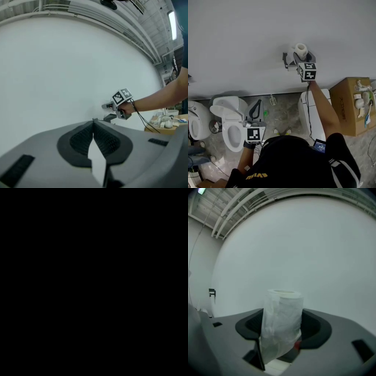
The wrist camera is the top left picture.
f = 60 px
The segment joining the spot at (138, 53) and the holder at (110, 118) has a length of 74.8 inches.
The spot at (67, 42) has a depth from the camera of 18.2 inches.
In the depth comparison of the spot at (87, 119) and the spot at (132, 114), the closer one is the spot at (87, 119).
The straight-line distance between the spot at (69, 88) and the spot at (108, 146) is 16.1 inches.
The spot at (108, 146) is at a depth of 2.8 inches.
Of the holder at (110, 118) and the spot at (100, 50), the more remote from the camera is the spot at (100, 50).
